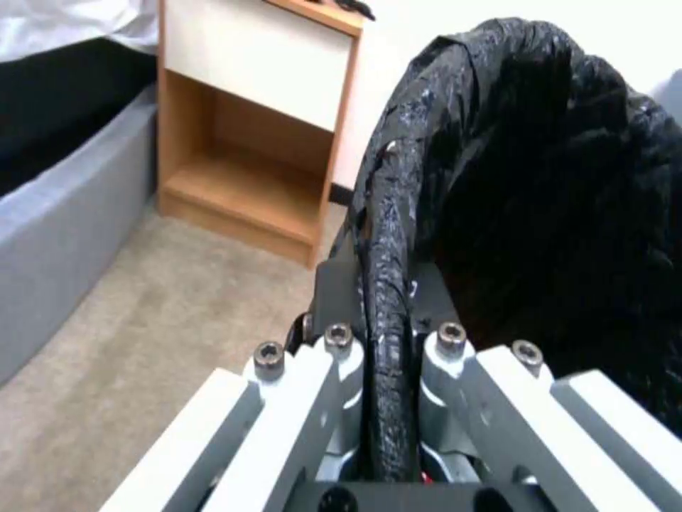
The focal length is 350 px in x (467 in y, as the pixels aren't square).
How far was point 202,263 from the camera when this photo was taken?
2.583 ft

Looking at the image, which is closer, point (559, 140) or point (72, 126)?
point (559, 140)

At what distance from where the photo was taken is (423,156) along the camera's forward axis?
0.121m

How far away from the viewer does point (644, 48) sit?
0.921m

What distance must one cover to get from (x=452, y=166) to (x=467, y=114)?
0.054ft

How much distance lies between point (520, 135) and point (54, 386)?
2.155ft

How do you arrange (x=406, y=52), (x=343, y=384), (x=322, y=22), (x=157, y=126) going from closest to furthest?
(x=343, y=384) → (x=322, y=22) → (x=157, y=126) → (x=406, y=52)

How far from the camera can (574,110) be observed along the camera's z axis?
0.568 ft

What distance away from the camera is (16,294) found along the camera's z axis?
1.586ft

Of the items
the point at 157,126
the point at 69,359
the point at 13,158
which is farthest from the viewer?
the point at 157,126

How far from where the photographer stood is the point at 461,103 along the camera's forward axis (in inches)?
5.33

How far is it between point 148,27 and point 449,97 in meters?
0.813

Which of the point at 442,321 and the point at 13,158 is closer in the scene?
the point at 442,321

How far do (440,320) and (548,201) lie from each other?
144 mm

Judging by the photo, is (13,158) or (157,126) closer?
(13,158)

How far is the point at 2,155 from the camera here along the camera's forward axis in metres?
0.467

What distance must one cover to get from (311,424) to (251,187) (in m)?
0.917

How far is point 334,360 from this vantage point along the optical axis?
3.14 inches

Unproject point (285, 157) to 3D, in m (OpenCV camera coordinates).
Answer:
(-0.178, -0.234, 1.102)

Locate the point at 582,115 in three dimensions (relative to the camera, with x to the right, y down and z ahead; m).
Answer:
(0.122, -0.053, 0.175)

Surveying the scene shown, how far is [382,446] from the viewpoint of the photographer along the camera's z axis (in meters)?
0.083

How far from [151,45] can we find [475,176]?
80.3 cm

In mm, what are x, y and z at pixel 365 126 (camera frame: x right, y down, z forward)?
(74, -298, 1069)
